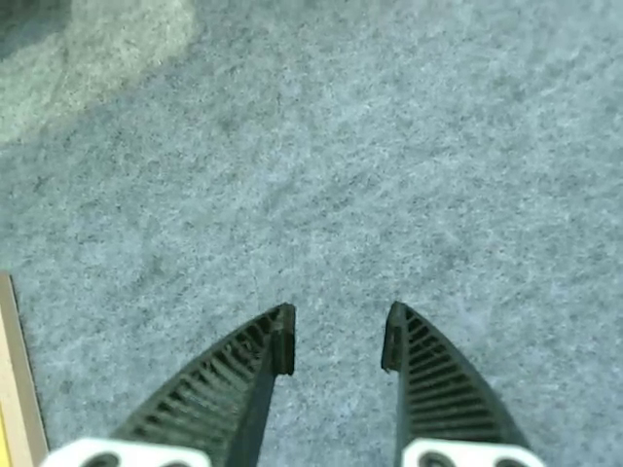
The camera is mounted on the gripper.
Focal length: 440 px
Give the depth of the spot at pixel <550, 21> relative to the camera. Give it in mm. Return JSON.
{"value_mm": 174}

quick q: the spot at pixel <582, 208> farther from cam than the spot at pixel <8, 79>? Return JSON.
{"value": false}

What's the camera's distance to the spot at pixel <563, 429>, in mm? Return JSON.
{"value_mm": 136}

